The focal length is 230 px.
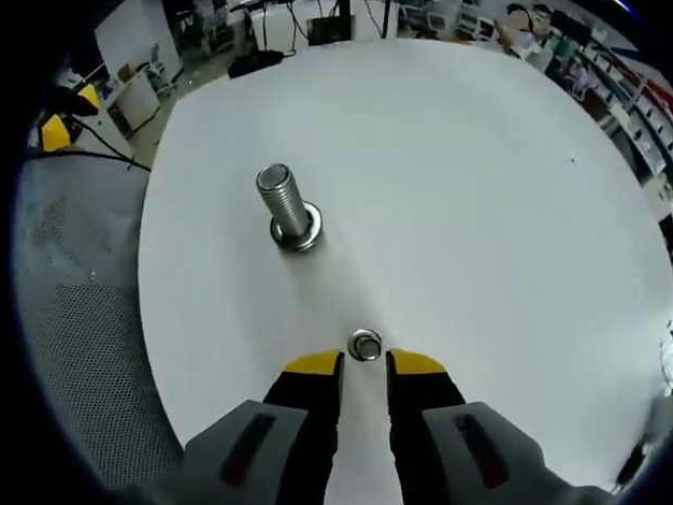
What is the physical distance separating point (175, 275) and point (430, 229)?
217 millimetres

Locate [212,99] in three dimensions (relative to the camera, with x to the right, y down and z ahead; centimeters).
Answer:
(-22.2, -26.3, 28.4)

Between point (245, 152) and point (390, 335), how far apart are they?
0.718 ft

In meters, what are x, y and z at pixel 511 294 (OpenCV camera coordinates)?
(0.134, 0.033, 0.136)

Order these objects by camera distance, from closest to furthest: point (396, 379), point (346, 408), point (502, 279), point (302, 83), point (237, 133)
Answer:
point (396, 379) → point (346, 408) → point (502, 279) → point (237, 133) → point (302, 83)

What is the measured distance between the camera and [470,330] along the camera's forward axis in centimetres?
13.1

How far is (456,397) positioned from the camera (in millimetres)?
61

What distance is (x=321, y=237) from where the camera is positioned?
0.165 meters

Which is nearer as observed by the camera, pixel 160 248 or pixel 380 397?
pixel 380 397

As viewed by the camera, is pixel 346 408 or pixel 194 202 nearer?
pixel 346 408

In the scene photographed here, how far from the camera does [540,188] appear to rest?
0.171 metres

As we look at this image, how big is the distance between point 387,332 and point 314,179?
13.3cm

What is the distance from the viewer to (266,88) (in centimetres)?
26.9

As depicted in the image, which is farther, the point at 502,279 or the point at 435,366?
the point at 502,279

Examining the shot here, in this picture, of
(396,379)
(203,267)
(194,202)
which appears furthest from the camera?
(194,202)

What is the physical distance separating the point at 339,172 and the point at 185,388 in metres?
0.224

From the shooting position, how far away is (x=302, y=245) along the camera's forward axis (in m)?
0.147

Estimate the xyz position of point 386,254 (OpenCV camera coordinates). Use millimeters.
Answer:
(35, 1, 156)

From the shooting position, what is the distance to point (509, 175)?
0.583 feet

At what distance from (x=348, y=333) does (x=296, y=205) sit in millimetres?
84

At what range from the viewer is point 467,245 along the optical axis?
0.154m

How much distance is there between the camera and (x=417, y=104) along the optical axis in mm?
226

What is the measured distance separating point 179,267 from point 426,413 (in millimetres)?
205
